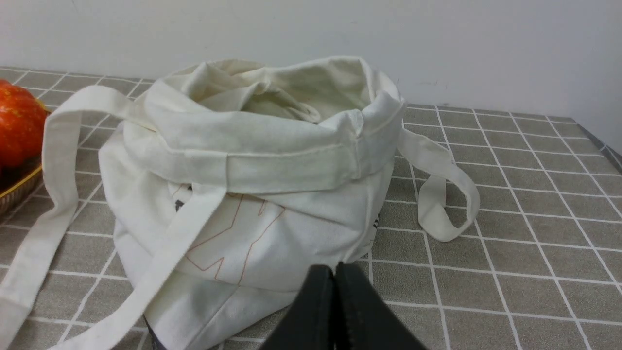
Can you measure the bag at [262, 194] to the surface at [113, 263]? ~5.6 in
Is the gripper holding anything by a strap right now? No, it isn't.
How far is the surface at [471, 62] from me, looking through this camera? ~21.9 in
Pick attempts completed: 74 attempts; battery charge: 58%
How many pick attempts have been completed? 74 pick attempts have been completed.
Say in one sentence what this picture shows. A robot gripper faces a slouched white cloth bag on a grey, grid-lined surface, with part of an orange-red item at the left edge.
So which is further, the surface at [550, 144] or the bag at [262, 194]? the surface at [550, 144]
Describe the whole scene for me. A white fabric bag with its top folded over and its straps hanging loose sits on a grey surface marked with a grid of pale lines. At the left edge, part of something orange-red rests in a brown woven-looking holder. Dark gripper fingers reach in from the bottom, and a plain pale wall is behind.
